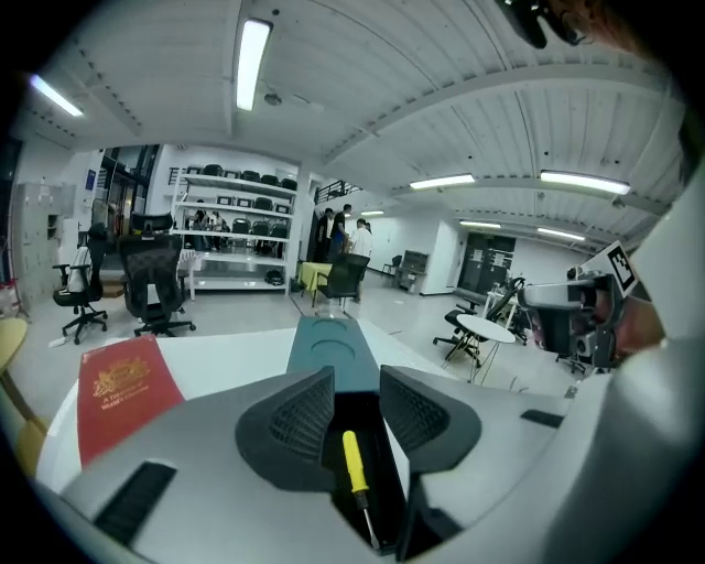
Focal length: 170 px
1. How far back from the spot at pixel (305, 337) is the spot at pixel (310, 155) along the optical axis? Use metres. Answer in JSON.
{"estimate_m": 2.5}
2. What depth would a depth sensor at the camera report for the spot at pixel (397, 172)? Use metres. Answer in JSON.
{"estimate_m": 3.2}
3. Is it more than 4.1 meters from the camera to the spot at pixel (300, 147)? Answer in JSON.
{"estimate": false}
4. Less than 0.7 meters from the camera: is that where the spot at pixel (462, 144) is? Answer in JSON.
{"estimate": false}
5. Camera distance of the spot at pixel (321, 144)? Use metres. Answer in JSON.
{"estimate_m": 2.5}
